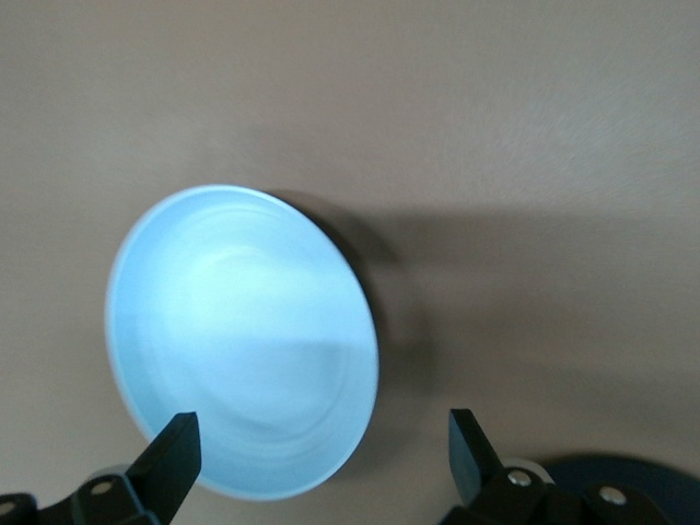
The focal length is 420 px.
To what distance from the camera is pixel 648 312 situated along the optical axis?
206 millimetres

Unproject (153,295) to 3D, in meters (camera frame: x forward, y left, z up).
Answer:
(0.301, 0.142, -0.023)

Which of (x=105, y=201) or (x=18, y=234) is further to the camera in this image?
(x=18, y=234)

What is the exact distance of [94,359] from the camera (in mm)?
347

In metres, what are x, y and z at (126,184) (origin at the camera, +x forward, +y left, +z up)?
(0.305, 0.164, 0.058)

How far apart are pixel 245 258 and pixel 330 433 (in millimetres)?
125

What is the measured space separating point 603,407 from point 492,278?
0.289 feet

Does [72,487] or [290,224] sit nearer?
[290,224]

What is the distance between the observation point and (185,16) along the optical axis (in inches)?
10.51

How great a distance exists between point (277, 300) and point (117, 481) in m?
0.173

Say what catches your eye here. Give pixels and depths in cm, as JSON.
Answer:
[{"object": "blue plate", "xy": [242, 339], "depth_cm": 29.0}]

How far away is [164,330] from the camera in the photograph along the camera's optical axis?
307mm

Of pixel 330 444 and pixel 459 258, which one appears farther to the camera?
pixel 330 444

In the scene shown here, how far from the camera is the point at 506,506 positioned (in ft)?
0.307

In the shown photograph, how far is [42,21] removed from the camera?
307 millimetres

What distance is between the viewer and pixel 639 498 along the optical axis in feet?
0.309

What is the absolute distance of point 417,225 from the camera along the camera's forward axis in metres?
0.239

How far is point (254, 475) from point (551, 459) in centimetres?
18.5
